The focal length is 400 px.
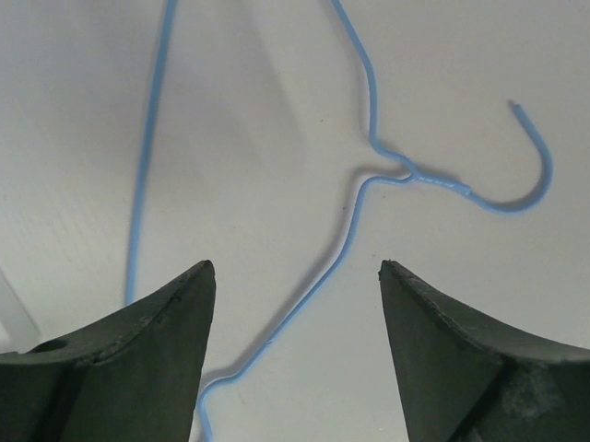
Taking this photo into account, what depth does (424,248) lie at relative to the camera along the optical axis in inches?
8.54

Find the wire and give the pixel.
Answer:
[441,181]

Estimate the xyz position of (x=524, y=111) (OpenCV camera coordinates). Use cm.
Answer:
(13.0, -6.2, 22.0)

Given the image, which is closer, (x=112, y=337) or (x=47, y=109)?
(x=112, y=337)

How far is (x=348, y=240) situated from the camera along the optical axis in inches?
8.46

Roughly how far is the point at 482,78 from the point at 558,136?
0.180 feet

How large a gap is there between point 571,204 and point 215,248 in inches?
7.92

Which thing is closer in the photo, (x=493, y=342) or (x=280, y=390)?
(x=493, y=342)

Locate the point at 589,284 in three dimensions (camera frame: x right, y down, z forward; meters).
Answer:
(0.168, 0.036, 0.221)

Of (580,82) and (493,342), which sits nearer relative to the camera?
(493,342)

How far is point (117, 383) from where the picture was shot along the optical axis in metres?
0.07

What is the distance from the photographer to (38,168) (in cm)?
20.8

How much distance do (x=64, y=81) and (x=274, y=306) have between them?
0.16 meters

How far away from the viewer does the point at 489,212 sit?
0.718 ft

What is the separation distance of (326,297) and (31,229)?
15.9 cm

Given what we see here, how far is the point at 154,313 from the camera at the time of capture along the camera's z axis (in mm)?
93

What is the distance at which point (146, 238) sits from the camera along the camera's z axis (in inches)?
8.27

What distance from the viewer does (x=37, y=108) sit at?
208 mm
